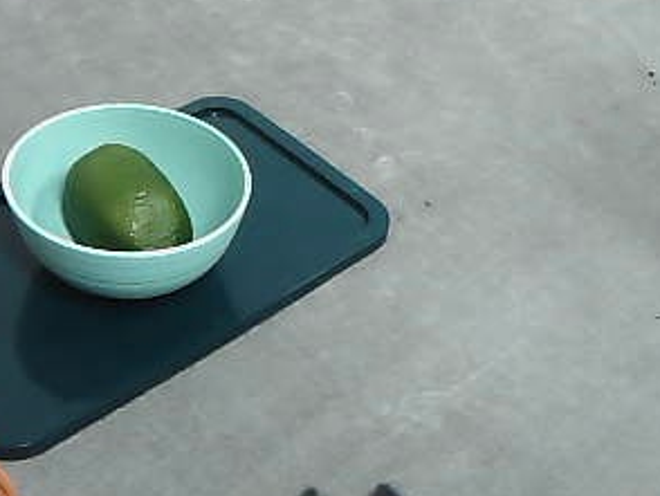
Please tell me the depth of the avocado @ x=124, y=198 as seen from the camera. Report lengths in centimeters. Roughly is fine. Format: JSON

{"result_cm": 52}

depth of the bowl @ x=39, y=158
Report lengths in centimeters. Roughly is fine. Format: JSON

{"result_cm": 54}

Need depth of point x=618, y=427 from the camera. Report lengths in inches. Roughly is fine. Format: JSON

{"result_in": 20}

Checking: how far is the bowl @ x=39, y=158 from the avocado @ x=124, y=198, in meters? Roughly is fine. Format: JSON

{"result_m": 0.06}

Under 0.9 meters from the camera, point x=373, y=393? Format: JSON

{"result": true}

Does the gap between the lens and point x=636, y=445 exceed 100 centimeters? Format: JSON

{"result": false}

